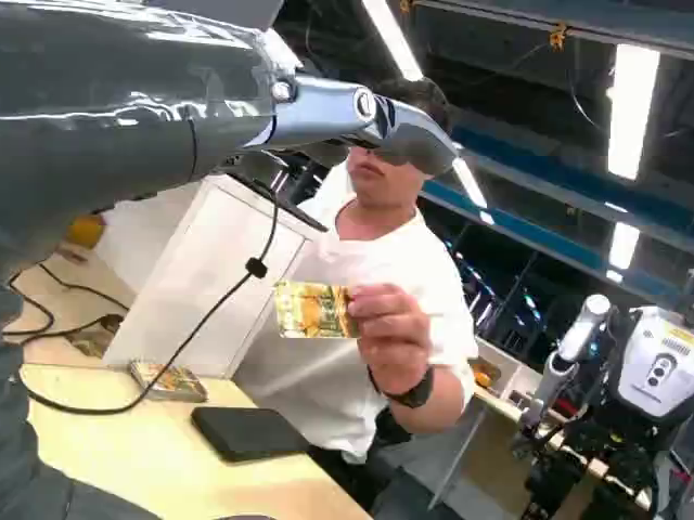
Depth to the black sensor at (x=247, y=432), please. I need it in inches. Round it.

Roughly 21 in

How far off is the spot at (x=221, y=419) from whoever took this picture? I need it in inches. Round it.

Roughly 21 in

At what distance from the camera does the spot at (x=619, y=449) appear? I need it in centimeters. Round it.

Roughly 171 cm

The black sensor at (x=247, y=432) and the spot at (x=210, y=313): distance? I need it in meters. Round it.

Roughly 0.15 m

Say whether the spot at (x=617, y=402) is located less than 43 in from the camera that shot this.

No

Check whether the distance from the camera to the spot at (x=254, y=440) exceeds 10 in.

Yes

